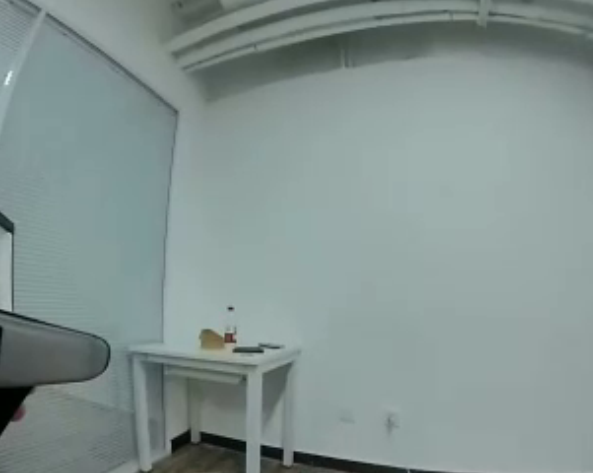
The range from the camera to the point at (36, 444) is 77.8 centimeters.
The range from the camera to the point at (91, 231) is 133.4 centimeters.
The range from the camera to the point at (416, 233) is 166.4 centimeters.
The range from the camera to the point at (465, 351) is 141.8 centimeters.
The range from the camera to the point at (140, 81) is 174.7 centimeters.
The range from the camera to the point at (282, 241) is 189.6 centimeters.
